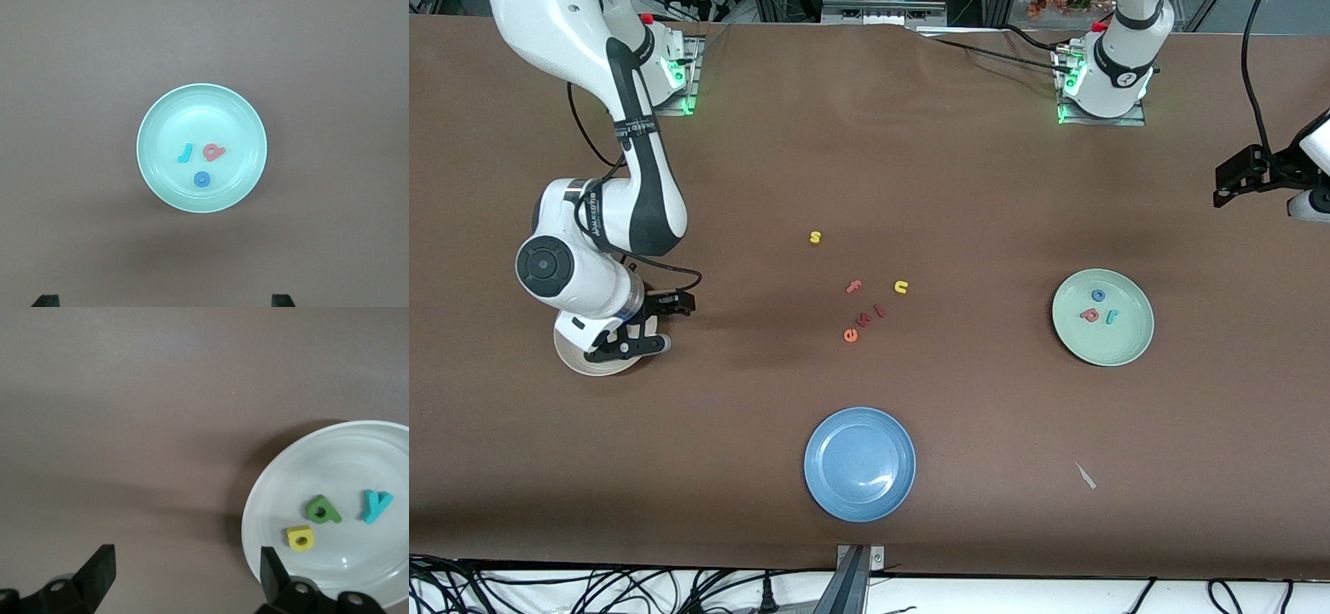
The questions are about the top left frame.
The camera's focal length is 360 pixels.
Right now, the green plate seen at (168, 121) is 41.1 cm from the gripper tips.
